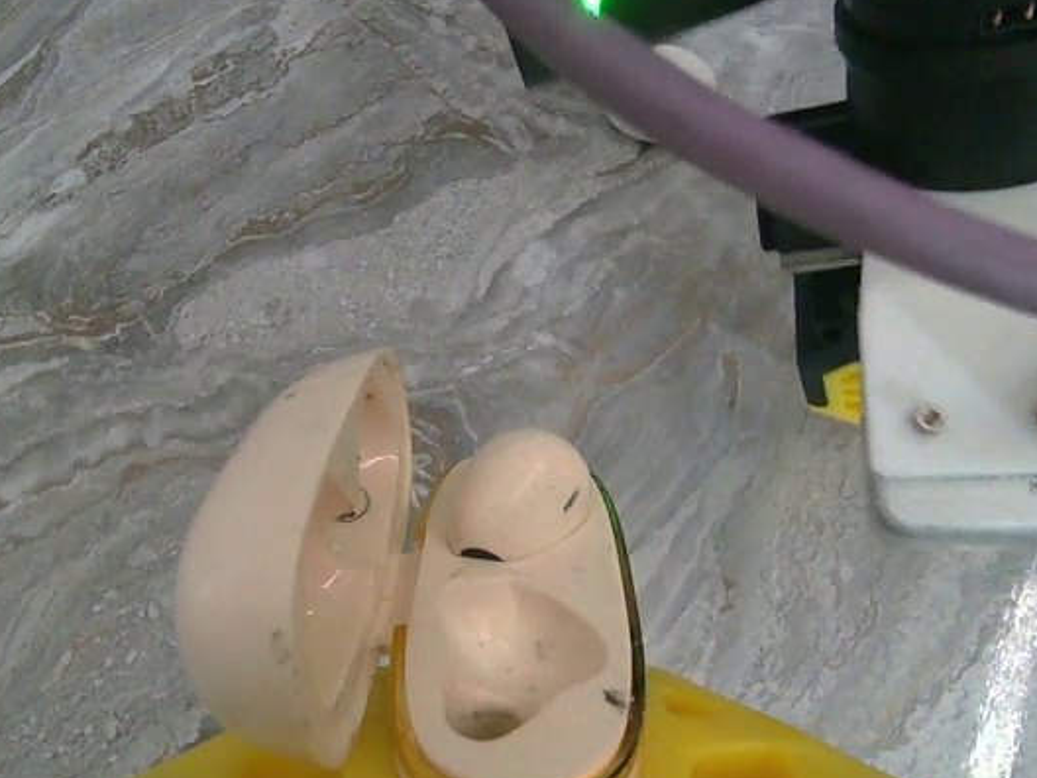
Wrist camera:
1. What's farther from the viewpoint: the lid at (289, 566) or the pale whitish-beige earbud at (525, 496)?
pale whitish-beige earbud
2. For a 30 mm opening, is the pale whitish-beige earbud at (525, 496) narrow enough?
Yes
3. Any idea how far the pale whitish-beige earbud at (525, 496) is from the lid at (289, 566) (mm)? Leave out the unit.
30
